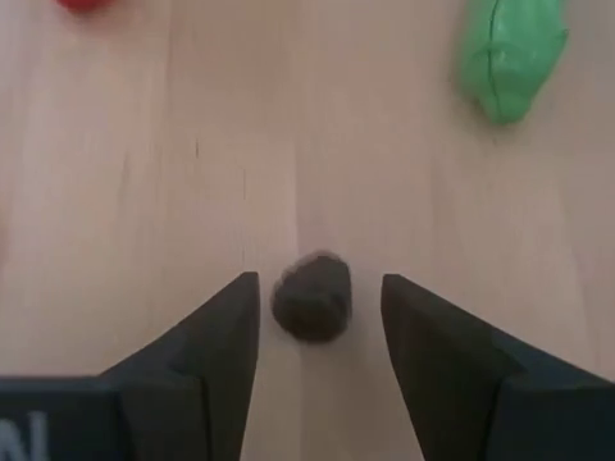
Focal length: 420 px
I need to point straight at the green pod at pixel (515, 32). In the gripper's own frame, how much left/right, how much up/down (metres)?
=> 0.064 metres to the right and 0.068 metres up.
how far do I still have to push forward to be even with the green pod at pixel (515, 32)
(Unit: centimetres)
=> 5.2 centimetres.
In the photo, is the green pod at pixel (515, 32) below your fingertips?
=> No.
